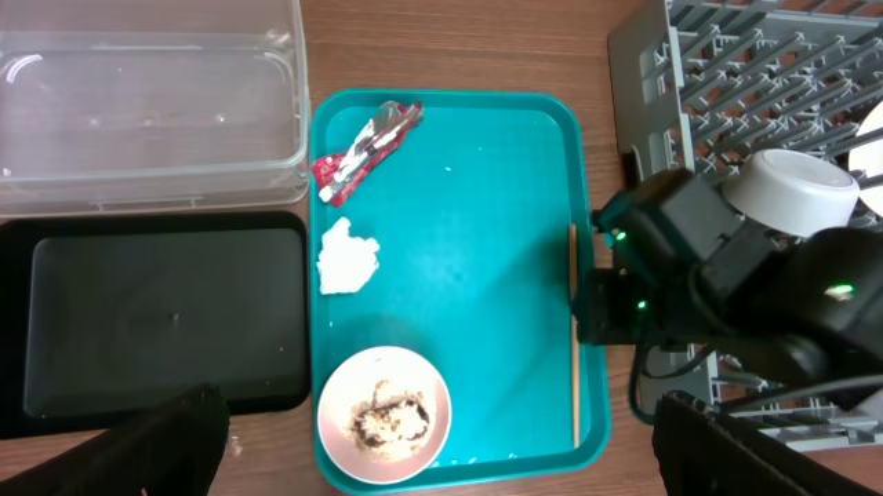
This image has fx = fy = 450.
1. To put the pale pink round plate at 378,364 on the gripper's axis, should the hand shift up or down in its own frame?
down
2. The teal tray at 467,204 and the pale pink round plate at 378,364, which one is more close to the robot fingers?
the pale pink round plate
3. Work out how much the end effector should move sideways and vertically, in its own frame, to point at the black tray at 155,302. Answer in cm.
27.9 centimetres to the left; 16.4 centimetres down
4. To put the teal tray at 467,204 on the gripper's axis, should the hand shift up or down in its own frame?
down
